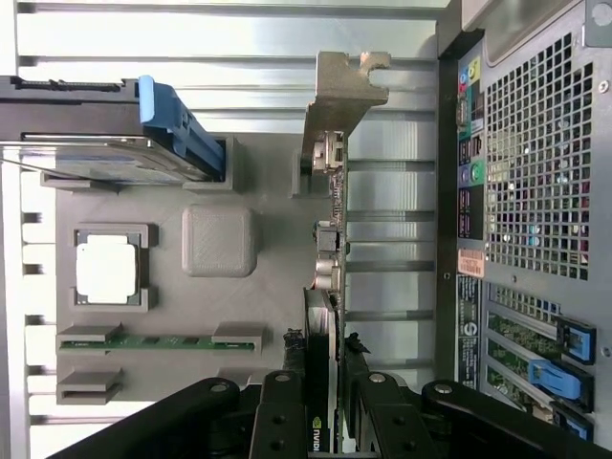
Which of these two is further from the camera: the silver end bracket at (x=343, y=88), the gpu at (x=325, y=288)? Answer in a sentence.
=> Of the silver end bracket at (x=343, y=88) and the gpu at (x=325, y=288), the more distant from the viewpoint is the gpu.
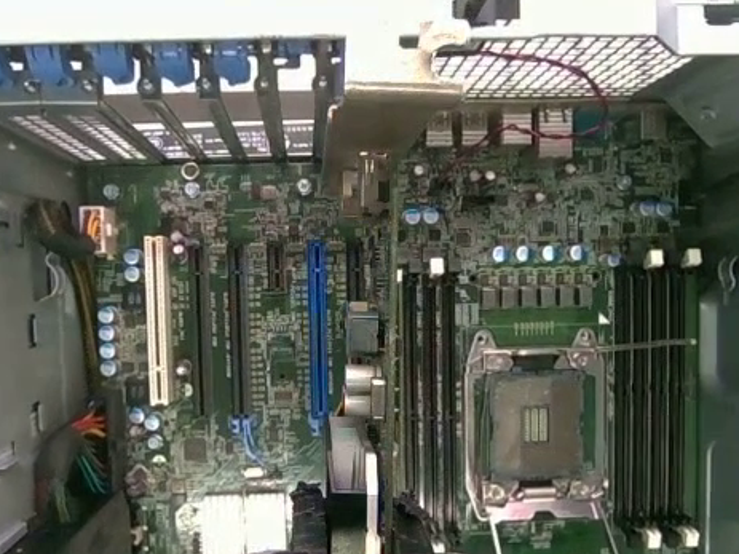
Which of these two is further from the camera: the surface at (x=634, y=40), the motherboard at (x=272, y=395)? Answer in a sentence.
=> Of the surface at (x=634, y=40) and the motherboard at (x=272, y=395), the more distant from the viewpoint is the motherboard at (x=272, y=395).
